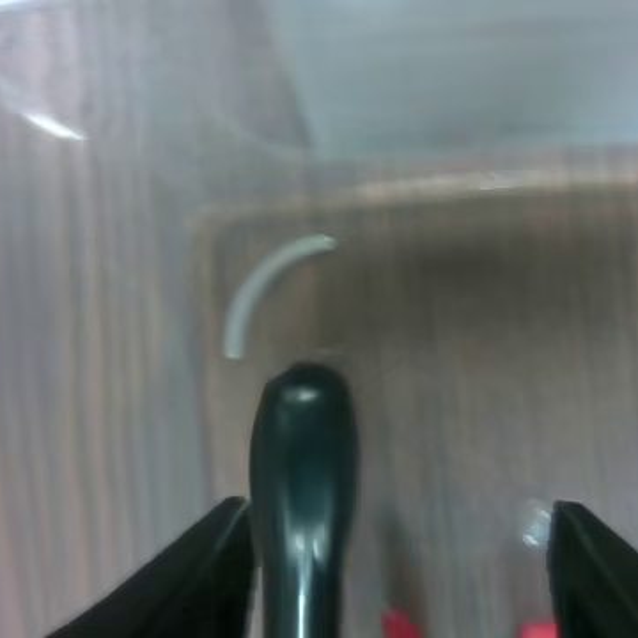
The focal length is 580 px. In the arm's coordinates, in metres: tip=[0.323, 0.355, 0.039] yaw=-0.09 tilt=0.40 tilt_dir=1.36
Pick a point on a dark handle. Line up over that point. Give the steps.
Dark handle: pixel (305, 435)
Where the gripper would land: (395, 449)
Gap right in the image ≈ -0.021 m
Gap up in the image ≈ 0.008 m
Image right, in the arm's axes = (cos(yaw), sin(yaw)) = (cos(-0.09), sin(-0.09)) = (0.996, -0.090)
Image up, in the arm's axes = (-sin(yaw), cos(yaw)) = (0.090, 0.996)
Move = gap right * image right + gap up * image up = -0.021 * (0.996, -0.090) + 0.008 * (0.090, 0.996) = (-0.020, 0.010) m
Target = tip + move = (0.323, 0.355) + (-0.020, 0.010) = (0.303, 0.365) m
Length of the move = sqrt((-0.020)^2 + 0.010^2) = 0.022 m
Already lined up (within 0.02 m)? 0.022 >= 0.02, so no
